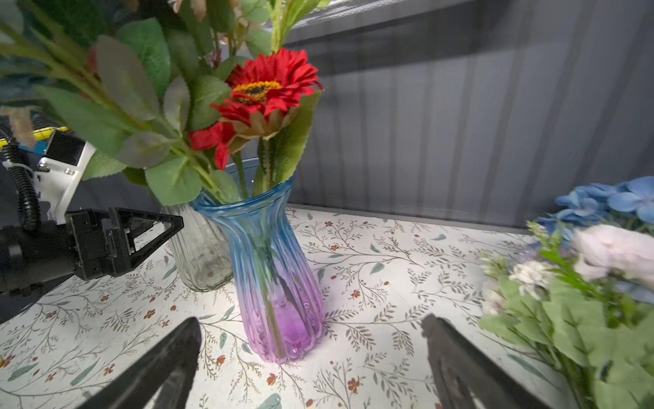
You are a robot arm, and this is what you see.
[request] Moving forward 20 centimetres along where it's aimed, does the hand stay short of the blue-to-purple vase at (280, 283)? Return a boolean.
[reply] False
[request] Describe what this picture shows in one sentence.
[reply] A robot gripper's view of a table with a floral-patterned surface, holding a tinted glass vase with a red flower and green leaves, a clear glass vessel behind it, another robotic arm at the left and a bunch of artificial-looking flowers at the right.
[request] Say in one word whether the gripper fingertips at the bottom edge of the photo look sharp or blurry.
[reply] Blurry
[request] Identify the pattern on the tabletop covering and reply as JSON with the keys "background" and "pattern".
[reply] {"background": "white", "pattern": "leafy sprigs and small flowers"}
